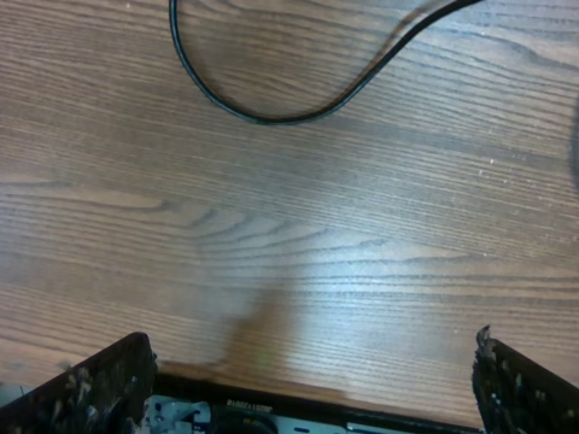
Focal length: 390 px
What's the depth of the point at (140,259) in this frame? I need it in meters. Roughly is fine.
~0.36 m.
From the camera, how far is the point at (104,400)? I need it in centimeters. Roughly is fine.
~8 cm.
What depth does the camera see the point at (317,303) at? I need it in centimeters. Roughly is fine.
~35 cm.
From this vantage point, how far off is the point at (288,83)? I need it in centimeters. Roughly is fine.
~27 cm.
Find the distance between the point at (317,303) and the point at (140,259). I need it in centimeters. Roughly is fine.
~16 cm.
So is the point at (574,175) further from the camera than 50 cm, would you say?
No.
